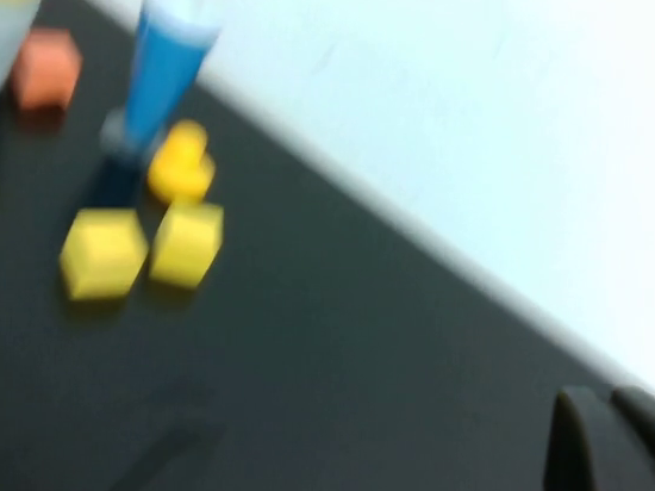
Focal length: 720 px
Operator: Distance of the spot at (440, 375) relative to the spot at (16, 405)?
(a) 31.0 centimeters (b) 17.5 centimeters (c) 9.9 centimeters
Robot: a
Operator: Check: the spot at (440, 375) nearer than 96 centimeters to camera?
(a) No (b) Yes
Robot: b
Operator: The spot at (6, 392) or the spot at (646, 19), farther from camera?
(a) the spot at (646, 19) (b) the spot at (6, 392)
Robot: a
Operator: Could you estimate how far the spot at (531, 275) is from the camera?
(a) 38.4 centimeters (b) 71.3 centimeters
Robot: b
